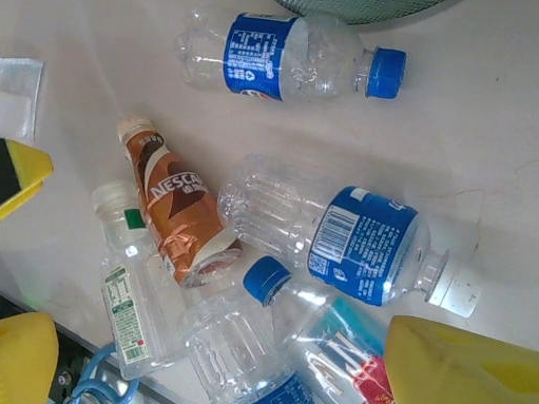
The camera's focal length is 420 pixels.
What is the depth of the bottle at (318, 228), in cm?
24.1
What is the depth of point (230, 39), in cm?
27.9
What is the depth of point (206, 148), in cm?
36.0
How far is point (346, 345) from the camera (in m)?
0.24
